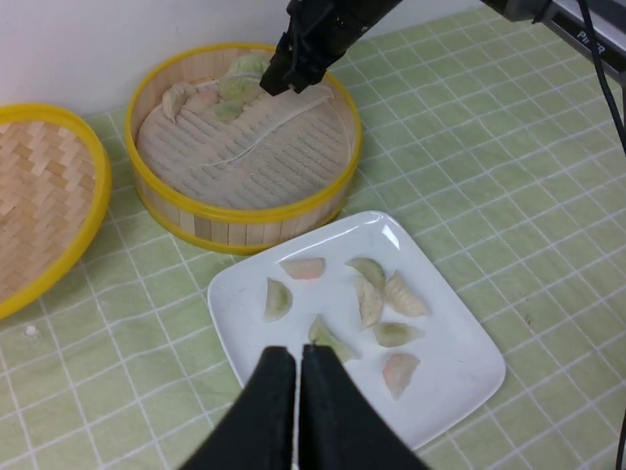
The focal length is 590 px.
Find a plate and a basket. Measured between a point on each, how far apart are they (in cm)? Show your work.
Plate: pixel (459, 374), depth ≈ 56.9 cm
Basket: pixel (239, 230), depth ≈ 59.4 cm
Difference in the image plane ≈ 25.5 cm
Depth difference = 59.4 - 56.9 = 2.5 cm
Distance = sqrt(difference in the image plane^2 + depth difference^2) = sqrt(25.5^2 + 2.5^2) = 25.6 cm
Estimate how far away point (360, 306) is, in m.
0.597
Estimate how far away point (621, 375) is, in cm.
59.1
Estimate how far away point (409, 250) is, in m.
0.631
